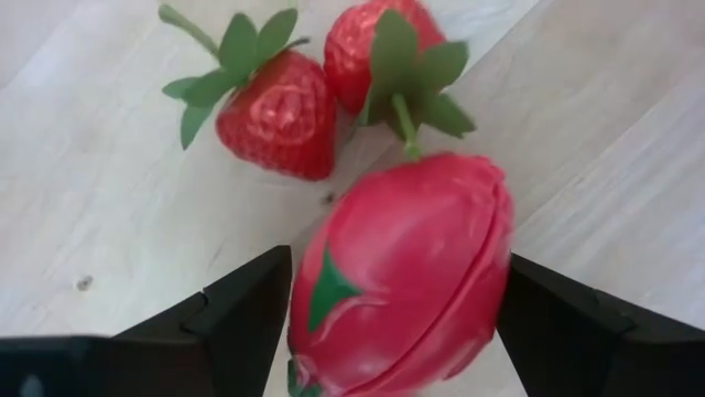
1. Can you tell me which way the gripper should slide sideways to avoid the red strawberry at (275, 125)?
right
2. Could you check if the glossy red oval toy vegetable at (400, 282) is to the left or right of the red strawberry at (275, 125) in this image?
right
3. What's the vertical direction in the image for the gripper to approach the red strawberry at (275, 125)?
up
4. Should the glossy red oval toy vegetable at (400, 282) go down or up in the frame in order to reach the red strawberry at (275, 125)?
up
